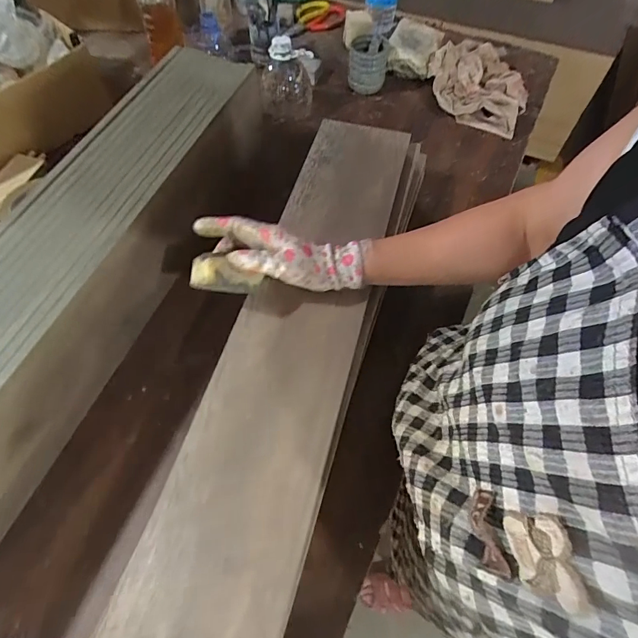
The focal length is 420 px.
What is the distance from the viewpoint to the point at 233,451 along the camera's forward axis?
0.40 m

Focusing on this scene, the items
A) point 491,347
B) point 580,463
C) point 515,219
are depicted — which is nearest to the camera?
point 580,463

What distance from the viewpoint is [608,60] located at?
1.21 m

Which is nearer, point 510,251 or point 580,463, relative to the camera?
point 580,463

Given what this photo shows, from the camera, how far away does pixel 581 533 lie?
20.3 cm

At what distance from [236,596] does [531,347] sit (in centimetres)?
29.9

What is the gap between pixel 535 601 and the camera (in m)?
0.22

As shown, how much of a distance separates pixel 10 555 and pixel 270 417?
12.07 inches

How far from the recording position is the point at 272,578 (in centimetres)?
34.7

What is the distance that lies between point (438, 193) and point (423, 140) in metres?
0.12

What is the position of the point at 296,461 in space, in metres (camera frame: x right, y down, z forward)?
(-0.021, 0.135, 0.400)

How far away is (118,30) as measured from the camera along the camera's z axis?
0.83 meters

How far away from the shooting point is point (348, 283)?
0.46m

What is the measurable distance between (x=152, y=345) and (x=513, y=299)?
44.4cm

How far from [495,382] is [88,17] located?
1129 mm

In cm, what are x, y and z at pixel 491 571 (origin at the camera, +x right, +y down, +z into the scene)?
(10.1, 14.8, 24.6)

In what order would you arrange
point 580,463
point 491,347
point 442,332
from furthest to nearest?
point 442,332 > point 491,347 > point 580,463

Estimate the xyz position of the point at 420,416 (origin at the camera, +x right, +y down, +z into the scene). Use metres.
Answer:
(0.095, 0.091, 0.391)

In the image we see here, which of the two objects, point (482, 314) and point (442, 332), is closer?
point (482, 314)

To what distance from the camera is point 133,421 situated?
494 mm

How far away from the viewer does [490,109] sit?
2.298ft

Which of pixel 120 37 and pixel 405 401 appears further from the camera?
pixel 120 37

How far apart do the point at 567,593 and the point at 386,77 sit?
810mm
